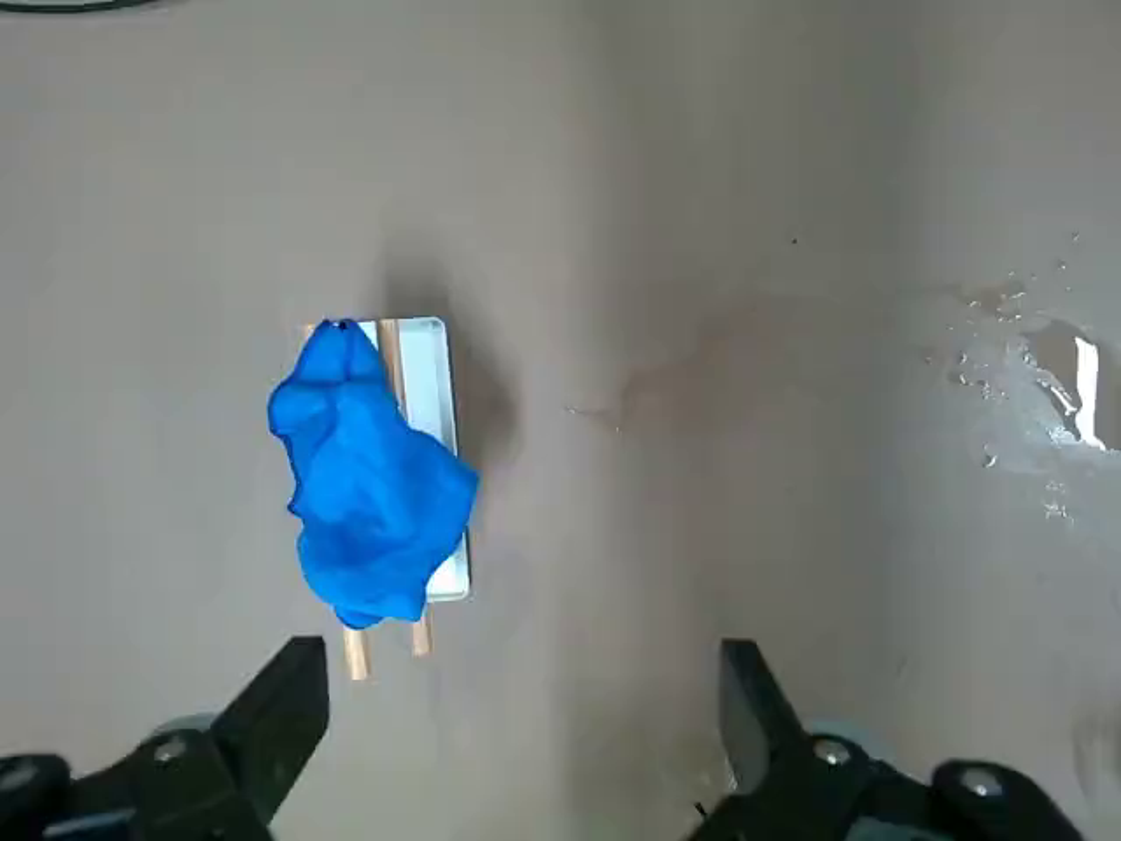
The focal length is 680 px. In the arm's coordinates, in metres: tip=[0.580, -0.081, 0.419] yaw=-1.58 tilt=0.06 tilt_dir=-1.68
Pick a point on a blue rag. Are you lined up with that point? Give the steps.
Blue rag: pixel (368, 475)
Spot straight below the gripper: (532, 424)
Offset right in the image ≈ -0.099 m
Offset up in the image ≈ -0.011 m
Image right, in the arm's axes = (cos(yaw), sin(yaw)) = (cos(-1.58), sin(-1.58)) = (-0.009, -1.000)
Image up, in the arm's axes = (-sin(yaw), cos(yaw)) = (1.000, -0.009)
Move = offset right × image right + offset up × image up = -0.099 × (-0.009, -1.000) + (-0.011) × (1.000, -0.009) = (-0.010, 0.099) m
Target = tip + move = (0.580, -0.081) + (-0.010, 0.099) = (0.570, 0.018) m
Distance to move = √((-0.010)² + 0.099²) = 0.100 m
Lined up (within 0.02 m)? 0.100 ≥ 0.02, so no
